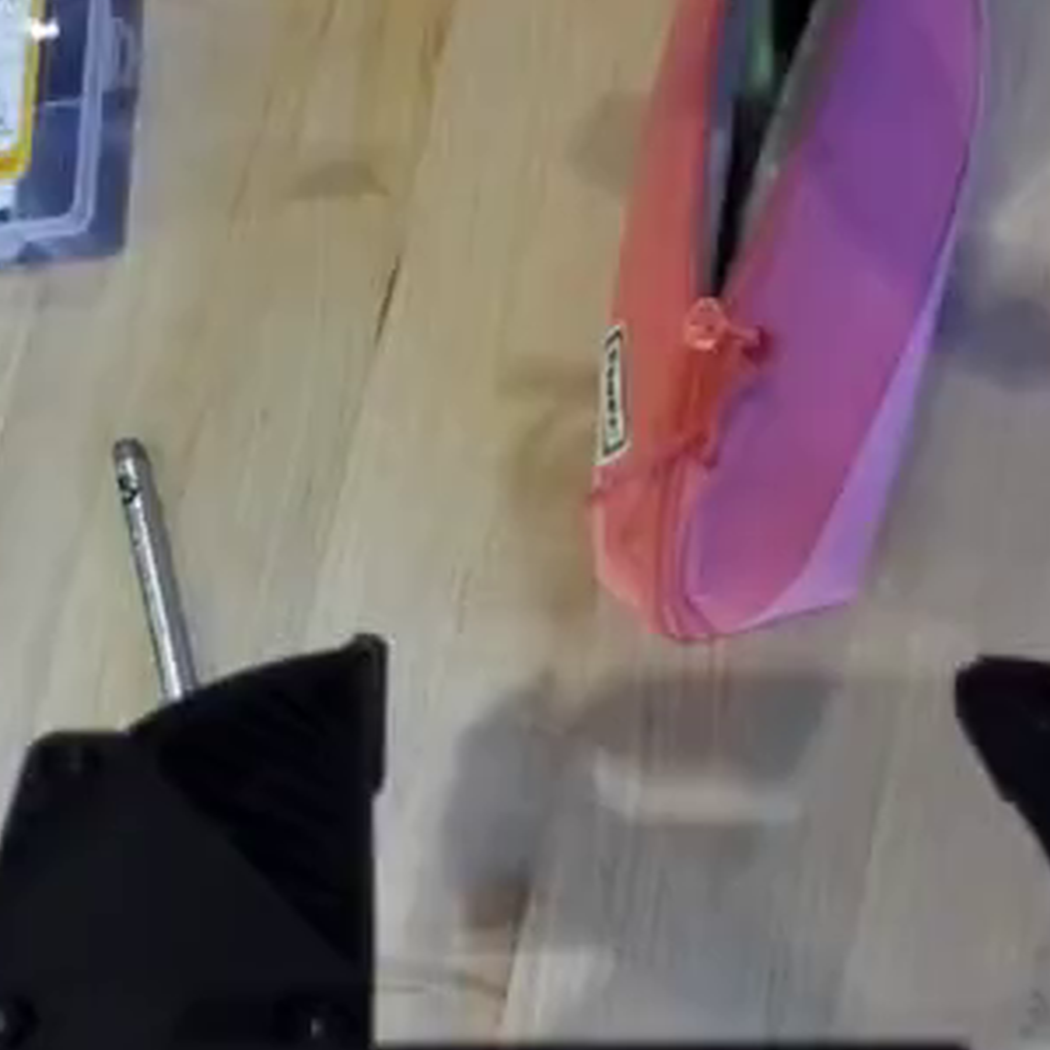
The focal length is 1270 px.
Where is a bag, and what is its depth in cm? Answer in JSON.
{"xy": [764, 351], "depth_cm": 30.8}
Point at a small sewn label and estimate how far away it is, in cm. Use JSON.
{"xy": [610, 386], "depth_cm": 36.3}
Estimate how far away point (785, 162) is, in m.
0.312
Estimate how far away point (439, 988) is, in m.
0.391
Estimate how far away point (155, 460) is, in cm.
45.2
